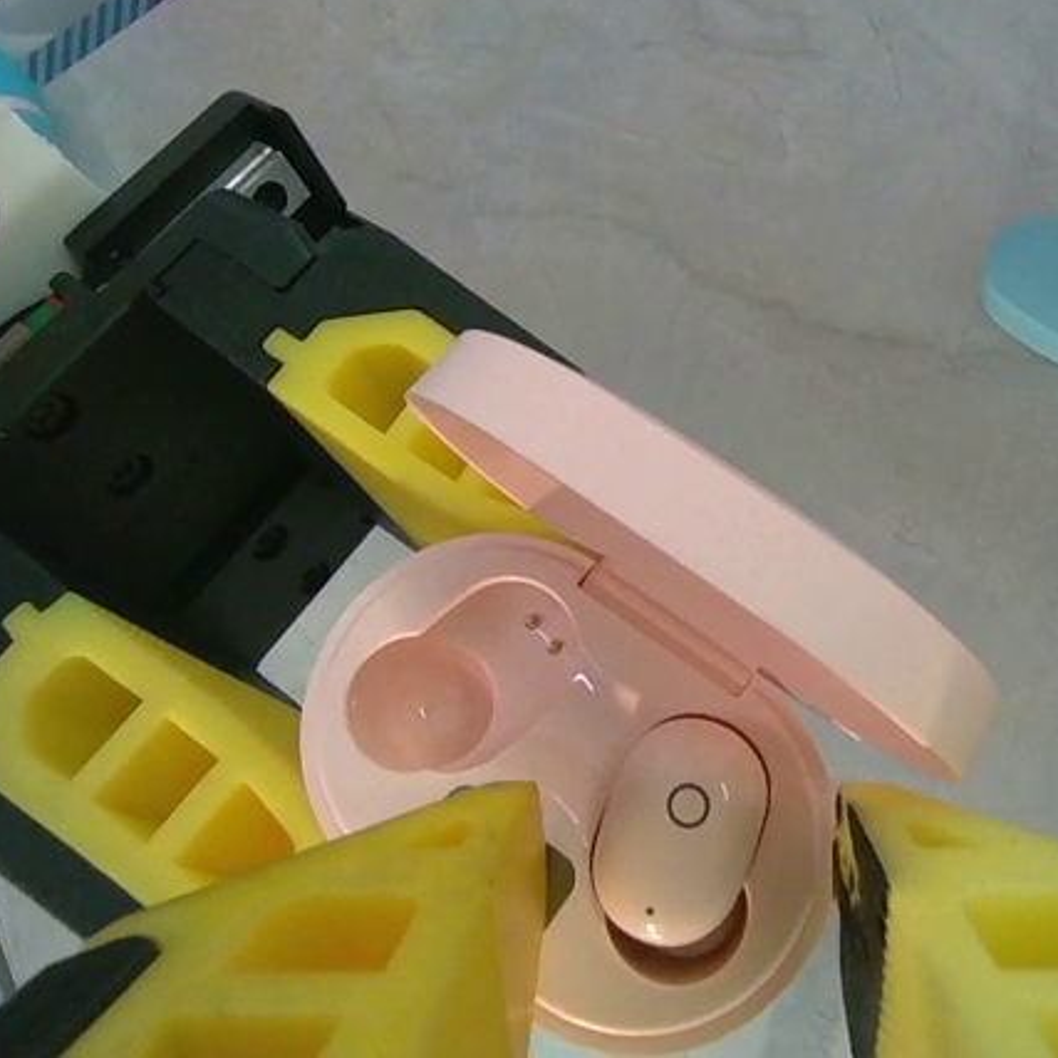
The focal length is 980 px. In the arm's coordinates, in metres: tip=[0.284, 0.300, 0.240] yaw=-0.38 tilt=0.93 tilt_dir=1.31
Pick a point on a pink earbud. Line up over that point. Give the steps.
Pink earbud: pixel (687, 808)
Spot straight below the gripper: (691, 836)
Error right in the image ~ -0.001 m
Error up in the image ~ 0.002 m
Image right, in the arm's axes = (cos(yaw), sin(yaw)) = (cos(-0.38), sin(-0.38)) = (0.929, -0.371)
Image up, in the arm's axes = (-sin(yaw), cos(yaw)) = (0.371, 0.929)
Move = error right * image right + error up * image up = -0.001 * (0.929, -0.371) + 0.002 * (0.371, 0.929) = (0.000, 0.002) m
Goal = tip + move = (0.284, 0.300) + (0.000, 0.002) = (0.284, 0.302) m
Distance to move = sqrt(0.000**2 + 0.002**2) = 0.002 m
Lined up before moving (within 0.02 m)? 0.002 < 0.02, so yes
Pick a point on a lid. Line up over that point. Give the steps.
Lid: pixel (709, 561)
Spot straight below the gripper: (691, 836)
Error right in the image ~ 0.007 m
Error up in the image ~ 0.015 m
Image right, in the arm's axes = (cos(yaw), sin(yaw)) = (cos(-0.38), sin(-0.38)) = (0.929, -0.371)
Image up, in the arm's axes = (-sin(yaw), cos(yaw)) = (0.371, 0.929)
Move = error right * image right + error up * image up = 0.007 * (0.929, -0.371) + 0.015 * (0.371, 0.929) = (0.012, 0.011) m
Goal = tip + move = (0.284, 0.300) + (0.012, 0.011) = (0.296, 0.311) m
Distance to move = sqrt(0.012**2 + 0.011**2) = 0.016 m
Lined up before moving (within 0.02 m)? 0.016 < 0.02, so yes
